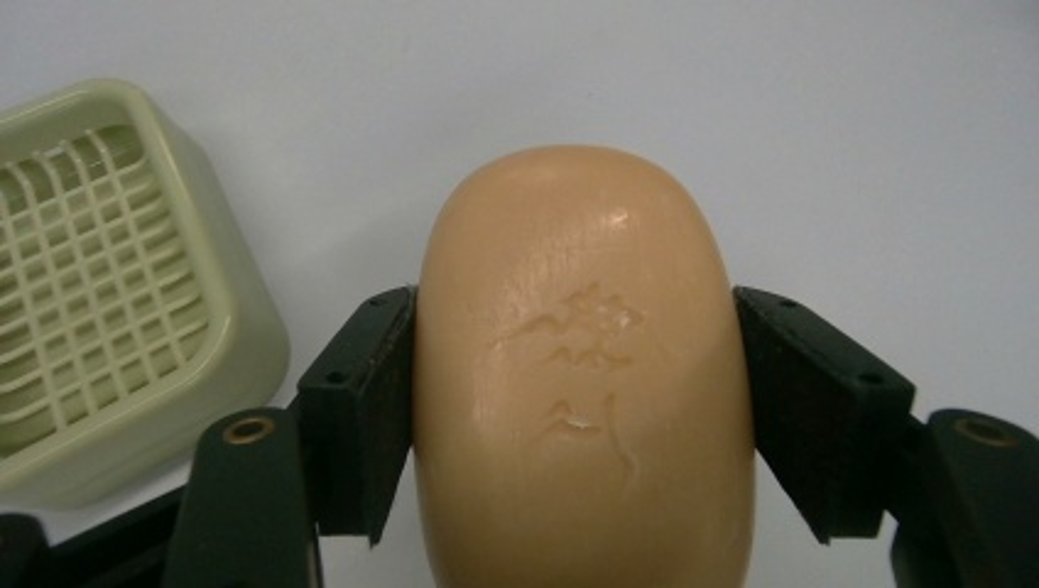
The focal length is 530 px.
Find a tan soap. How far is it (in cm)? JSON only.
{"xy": [586, 437], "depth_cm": 7.3}
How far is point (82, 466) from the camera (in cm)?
13.9
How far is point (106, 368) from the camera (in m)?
0.154
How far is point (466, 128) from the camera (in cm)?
20.7
